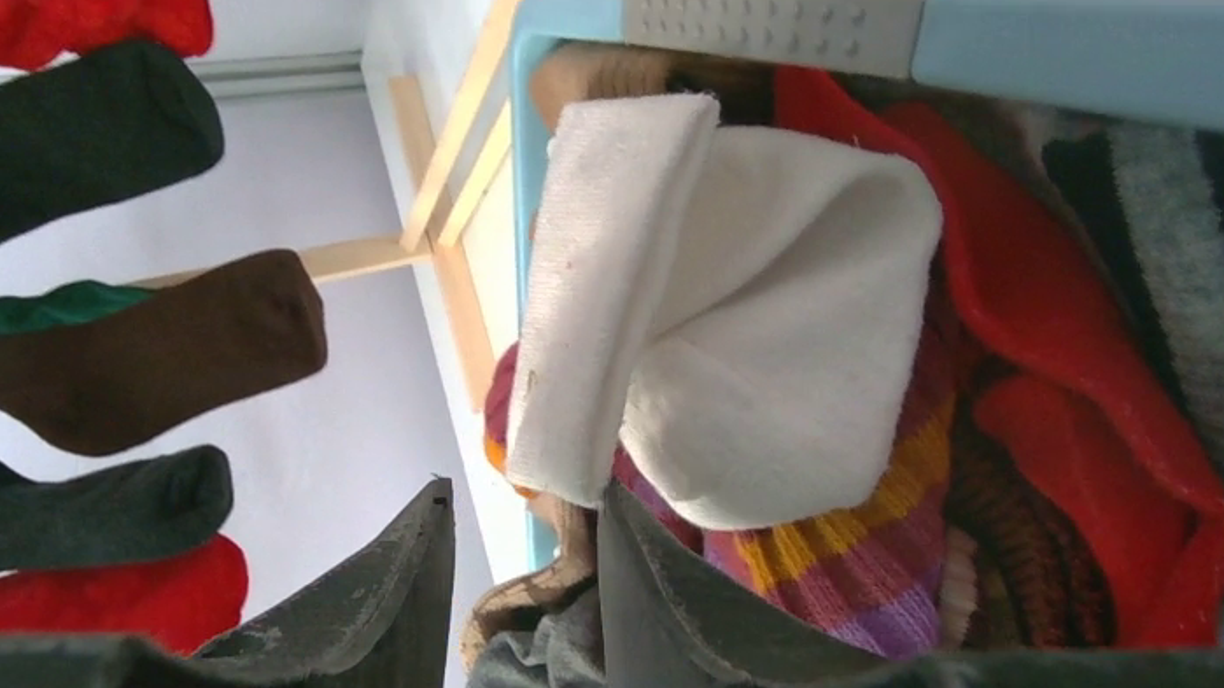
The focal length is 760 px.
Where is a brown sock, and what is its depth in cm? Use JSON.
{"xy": [104, 380], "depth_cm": 40.6}
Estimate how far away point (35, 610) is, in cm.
35.0
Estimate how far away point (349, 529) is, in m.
0.74
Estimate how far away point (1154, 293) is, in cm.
10.0
